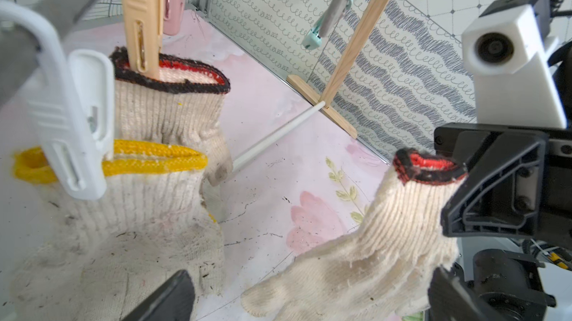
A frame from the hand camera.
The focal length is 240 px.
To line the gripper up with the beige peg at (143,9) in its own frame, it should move 8.3 cm to the left and 9.0 cm up.
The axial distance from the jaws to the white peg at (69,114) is 1.3 cm.
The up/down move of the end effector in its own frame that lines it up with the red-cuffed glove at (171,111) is 3.3 cm up.
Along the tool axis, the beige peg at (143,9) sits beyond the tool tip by 7.4 cm.
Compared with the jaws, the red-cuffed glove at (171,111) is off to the left.
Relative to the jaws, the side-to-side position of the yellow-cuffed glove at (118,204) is 9.8 cm to the left.
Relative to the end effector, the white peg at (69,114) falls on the left.
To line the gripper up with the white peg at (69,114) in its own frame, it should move 7.8 cm to the left and 6.1 cm up.
